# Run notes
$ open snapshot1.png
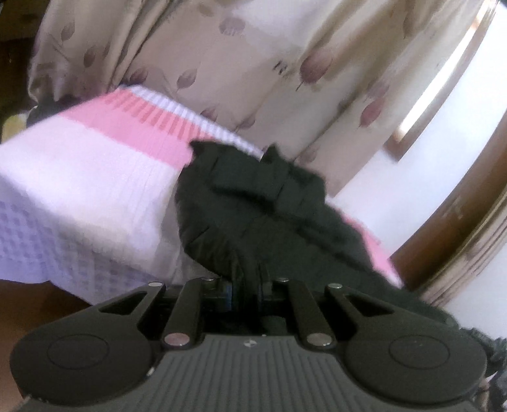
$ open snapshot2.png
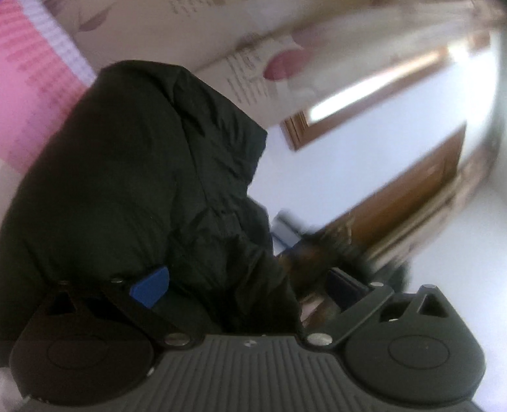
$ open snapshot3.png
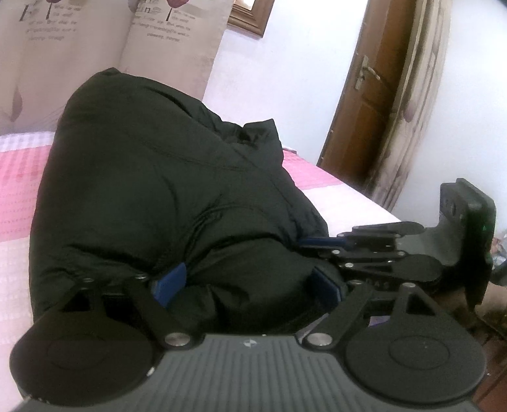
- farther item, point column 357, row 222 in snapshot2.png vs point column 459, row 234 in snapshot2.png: point column 459, row 234 in snapshot2.png
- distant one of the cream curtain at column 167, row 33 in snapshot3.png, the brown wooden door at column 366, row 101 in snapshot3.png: the brown wooden door
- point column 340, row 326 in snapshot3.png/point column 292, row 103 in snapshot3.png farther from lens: point column 292, row 103 in snapshot3.png
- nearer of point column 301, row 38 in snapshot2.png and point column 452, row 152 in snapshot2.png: point column 301, row 38 in snapshot2.png
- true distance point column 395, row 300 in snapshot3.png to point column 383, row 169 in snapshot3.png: 137.0 centimeters
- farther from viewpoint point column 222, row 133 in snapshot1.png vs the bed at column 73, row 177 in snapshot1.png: point column 222, row 133 in snapshot1.png
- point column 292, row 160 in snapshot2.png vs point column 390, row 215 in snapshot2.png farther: point column 390, row 215 in snapshot2.png
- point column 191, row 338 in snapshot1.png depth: 5.9 centimeters
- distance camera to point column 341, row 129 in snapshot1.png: 79.7 centimeters
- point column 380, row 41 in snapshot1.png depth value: 62.3 centimeters
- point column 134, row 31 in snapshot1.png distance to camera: 52.5 centimeters
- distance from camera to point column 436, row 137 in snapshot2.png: 103.1 centimeters
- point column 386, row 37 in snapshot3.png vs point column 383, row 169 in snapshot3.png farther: point column 383, row 169 in snapshot3.png
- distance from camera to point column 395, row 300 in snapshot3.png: 7.3 centimeters
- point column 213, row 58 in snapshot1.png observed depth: 67.8 centimeters
